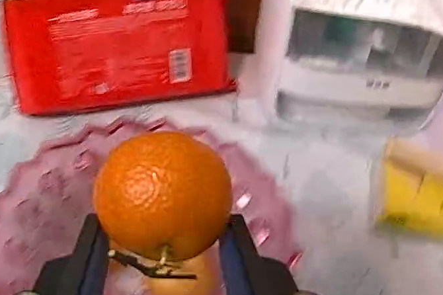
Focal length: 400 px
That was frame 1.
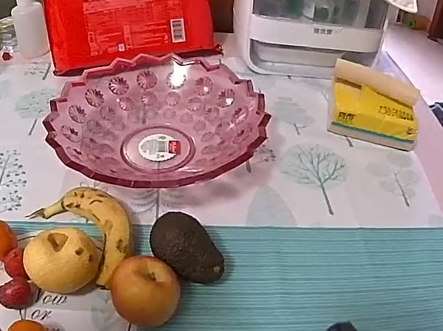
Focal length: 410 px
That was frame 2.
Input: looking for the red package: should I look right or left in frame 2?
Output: left
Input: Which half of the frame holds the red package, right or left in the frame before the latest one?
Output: left
